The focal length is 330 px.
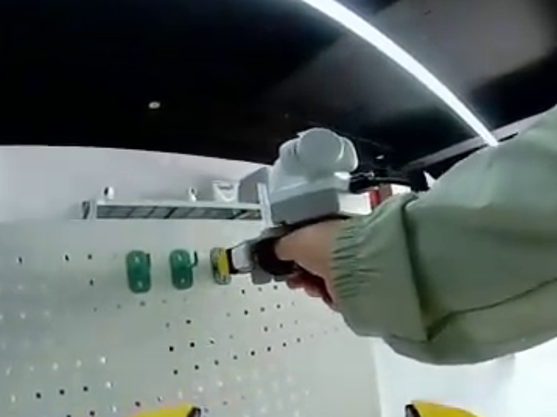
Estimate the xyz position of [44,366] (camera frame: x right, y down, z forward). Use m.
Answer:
(-0.225, 0.136, 0.225)

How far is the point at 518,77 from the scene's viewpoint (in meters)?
2.972

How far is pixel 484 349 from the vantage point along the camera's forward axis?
14.4 centimetres

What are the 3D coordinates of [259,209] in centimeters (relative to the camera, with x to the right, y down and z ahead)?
(-17.8, 0.6, 302.3)

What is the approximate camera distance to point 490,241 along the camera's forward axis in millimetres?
135

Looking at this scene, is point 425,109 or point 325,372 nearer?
point 325,372

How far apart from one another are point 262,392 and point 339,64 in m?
2.984

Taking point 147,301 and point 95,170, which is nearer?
point 147,301

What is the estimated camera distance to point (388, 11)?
2.237 meters

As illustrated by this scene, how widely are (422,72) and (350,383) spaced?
270.6 cm

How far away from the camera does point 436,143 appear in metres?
4.555

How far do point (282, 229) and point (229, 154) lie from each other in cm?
337.2

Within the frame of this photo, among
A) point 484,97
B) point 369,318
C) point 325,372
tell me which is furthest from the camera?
point 484,97

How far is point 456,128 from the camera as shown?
4.156 metres

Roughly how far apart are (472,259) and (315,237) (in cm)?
12.2

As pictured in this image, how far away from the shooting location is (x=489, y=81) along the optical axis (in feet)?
10.225

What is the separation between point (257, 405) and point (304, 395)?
0.261ft

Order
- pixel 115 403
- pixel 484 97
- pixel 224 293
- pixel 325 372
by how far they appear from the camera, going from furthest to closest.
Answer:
pixel 484 97 → pixel 325 372 → pixel 224 293 → pixel 115 403

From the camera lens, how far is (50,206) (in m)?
2.299

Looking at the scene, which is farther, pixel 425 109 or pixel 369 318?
pixel 425 109

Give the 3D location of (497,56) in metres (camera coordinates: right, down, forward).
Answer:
(2.249, -1.724, 2.675)

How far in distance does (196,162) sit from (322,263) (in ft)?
10.781

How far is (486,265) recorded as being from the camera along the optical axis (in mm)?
137
